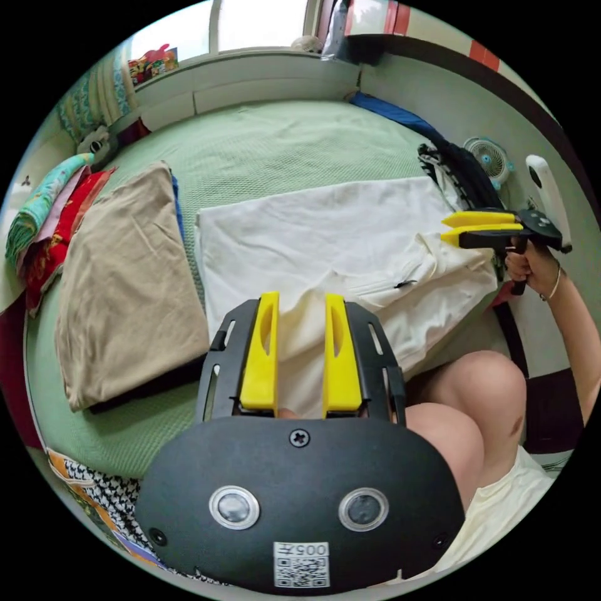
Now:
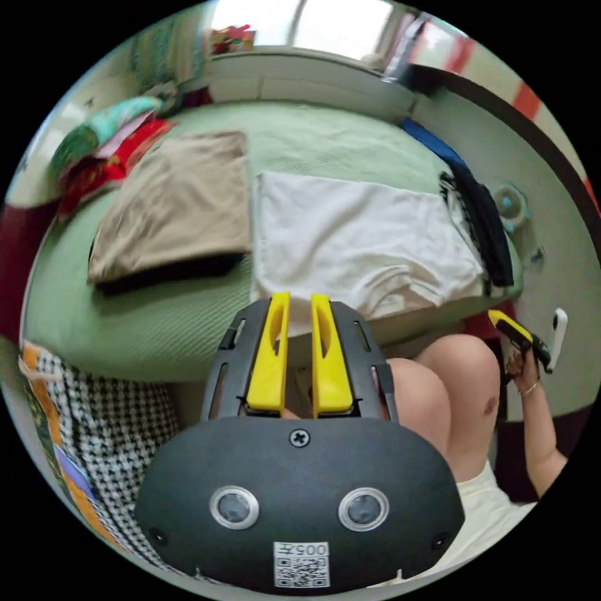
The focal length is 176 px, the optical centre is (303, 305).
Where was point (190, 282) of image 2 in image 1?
[163, 396]
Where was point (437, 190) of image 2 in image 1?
[419, 166]
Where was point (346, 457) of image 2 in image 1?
on the gripper
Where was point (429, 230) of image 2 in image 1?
[430, 225]
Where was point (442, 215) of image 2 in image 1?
[438, 201]
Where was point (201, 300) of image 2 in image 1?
[183, 415]
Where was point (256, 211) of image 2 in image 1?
[207, 277]
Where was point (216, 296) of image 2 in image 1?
[197, 409]
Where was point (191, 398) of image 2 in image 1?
hidden
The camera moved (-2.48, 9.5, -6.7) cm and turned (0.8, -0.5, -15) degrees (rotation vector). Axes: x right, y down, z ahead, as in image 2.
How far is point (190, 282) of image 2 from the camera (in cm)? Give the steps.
Match in image 1: (163, 396)
Lens distortion: too large to triangulate
Depth by eye ≈ 21.8 cm
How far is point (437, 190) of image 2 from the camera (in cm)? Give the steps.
Match in image 1: (419, 166)
Lens distortion: too large to triangulate
Depth by eye ≈ 41.1 cm
